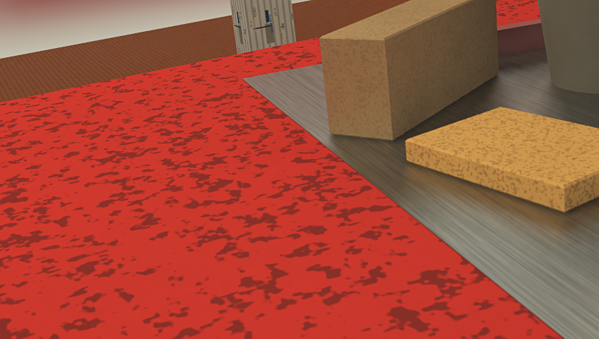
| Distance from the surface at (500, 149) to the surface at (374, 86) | 0.07 m |
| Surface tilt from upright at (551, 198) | 0° |
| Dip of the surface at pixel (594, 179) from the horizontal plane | 89° |
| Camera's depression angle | 20° |
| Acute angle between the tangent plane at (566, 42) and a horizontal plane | 82° |
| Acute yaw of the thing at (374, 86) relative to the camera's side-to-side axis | 54° |
